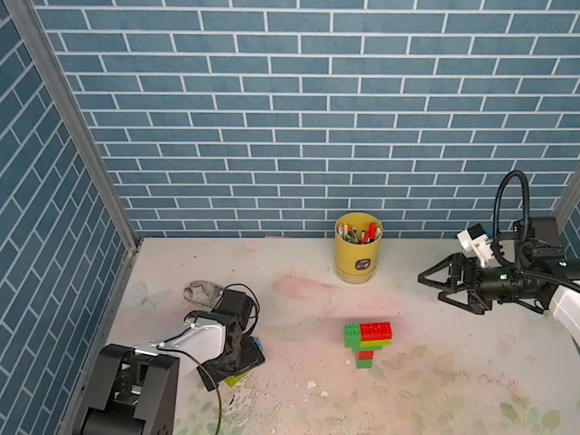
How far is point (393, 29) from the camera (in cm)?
83.9
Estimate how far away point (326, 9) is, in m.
0.81
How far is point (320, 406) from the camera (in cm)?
92.7
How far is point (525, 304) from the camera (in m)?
0.68
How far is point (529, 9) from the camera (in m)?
0.82
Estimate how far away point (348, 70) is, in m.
0.91
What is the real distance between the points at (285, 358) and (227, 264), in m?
0.34
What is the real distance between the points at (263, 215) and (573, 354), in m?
0.85
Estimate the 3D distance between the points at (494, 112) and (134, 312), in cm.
97.8
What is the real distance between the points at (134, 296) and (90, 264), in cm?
12.9
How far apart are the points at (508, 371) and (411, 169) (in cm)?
53.3
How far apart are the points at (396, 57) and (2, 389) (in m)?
0.96
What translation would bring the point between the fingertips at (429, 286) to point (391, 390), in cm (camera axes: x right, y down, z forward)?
-4.9, 23.0, 14.1
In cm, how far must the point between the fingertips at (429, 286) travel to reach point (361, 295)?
32.8
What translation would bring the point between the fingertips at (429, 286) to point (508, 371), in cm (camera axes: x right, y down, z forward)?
22.0, 19.4, 17.3
